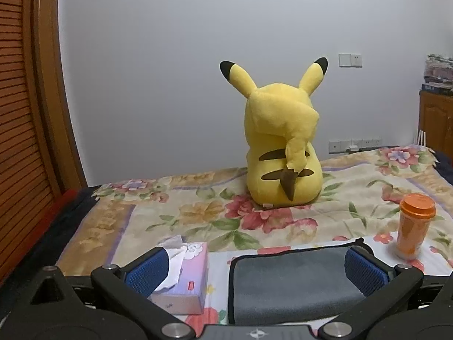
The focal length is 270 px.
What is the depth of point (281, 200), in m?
0.790
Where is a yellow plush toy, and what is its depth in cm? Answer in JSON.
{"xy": [281, 118], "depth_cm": 71.0}
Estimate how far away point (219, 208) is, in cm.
84.7
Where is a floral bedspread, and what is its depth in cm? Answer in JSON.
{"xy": [210, 207], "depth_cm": 86.1}
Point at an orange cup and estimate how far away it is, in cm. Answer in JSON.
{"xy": [418, 207], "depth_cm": 47.4}
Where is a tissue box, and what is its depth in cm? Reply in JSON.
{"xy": [183, 299], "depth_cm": 42.6}
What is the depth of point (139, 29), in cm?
139.7
